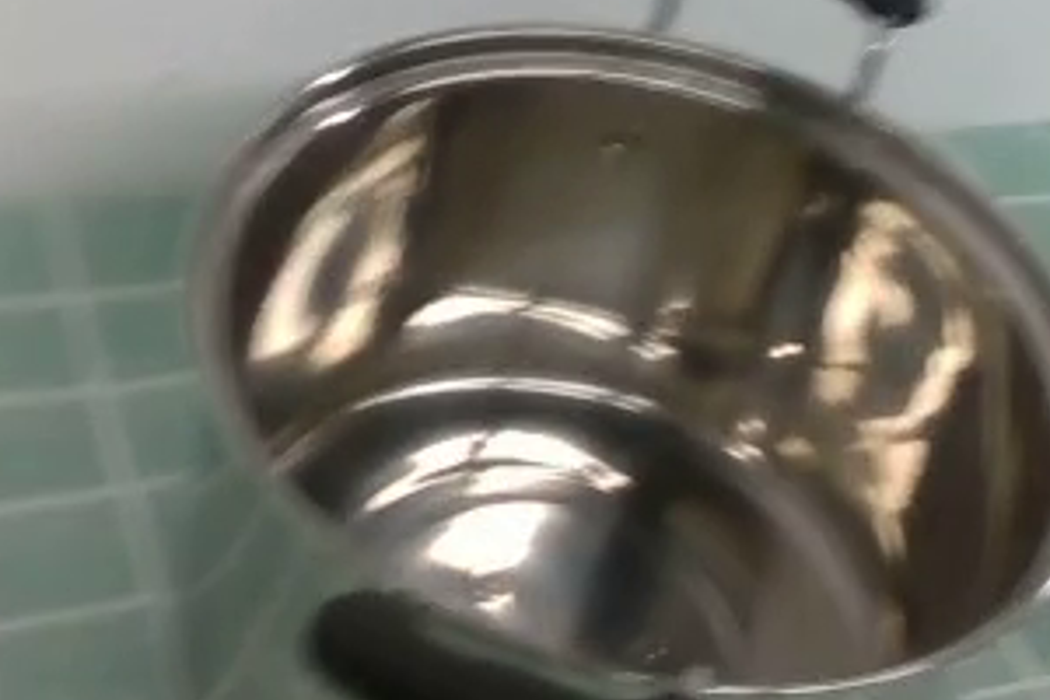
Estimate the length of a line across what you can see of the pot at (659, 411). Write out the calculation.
Real size ≈ 23.9 cm
Edge pixels: (195, 667), (1039, 265)
Size in pixels = √((1039 - 195)² + (667 - 265)²) = 935 px
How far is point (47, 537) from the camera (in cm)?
59.1
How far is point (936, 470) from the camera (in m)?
0.58
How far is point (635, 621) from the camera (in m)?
0.60
